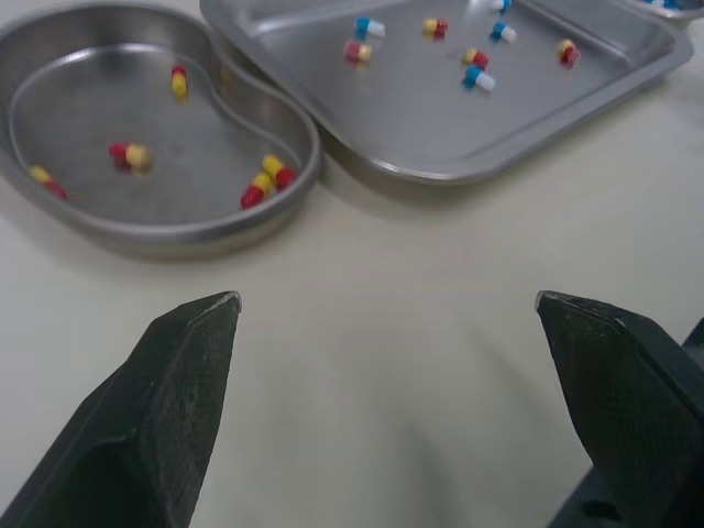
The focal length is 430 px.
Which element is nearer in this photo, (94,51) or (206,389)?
(206,389)

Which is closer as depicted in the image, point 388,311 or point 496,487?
point 496,487

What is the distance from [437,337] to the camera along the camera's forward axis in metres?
0.163

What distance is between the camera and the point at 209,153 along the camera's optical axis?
20.3 cm

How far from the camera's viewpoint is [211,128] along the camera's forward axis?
0.211 m

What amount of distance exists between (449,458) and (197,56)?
0.224 meters

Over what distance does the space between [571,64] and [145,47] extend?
0.940ft

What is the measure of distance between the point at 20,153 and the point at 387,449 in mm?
194

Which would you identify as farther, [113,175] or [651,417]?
[113,175]

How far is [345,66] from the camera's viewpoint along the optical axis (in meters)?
0.269

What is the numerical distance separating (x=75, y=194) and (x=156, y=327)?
138 millimetres

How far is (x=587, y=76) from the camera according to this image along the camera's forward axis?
0.308 meters

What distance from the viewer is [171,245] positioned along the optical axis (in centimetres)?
14.7

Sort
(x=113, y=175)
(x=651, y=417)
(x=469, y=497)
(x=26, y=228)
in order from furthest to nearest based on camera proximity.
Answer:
1. (x=113, y=175)
2. (x=26, y=228)
3. (x=469, y=497)
4. (x=651, y=417)

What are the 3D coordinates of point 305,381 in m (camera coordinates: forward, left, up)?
(0.144, 0.016, -0.038)

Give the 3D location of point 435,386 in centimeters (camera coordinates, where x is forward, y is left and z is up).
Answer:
(15.2, -2.9, -4.2)

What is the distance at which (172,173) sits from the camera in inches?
7.64

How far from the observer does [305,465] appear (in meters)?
0.129

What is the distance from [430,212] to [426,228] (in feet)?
0.033

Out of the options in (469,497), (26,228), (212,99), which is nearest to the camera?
(469,497)

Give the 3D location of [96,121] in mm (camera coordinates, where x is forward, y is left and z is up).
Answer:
(206, 122, 69)

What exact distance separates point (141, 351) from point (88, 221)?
0.306ft

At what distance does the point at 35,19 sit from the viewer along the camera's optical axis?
0.697 ft
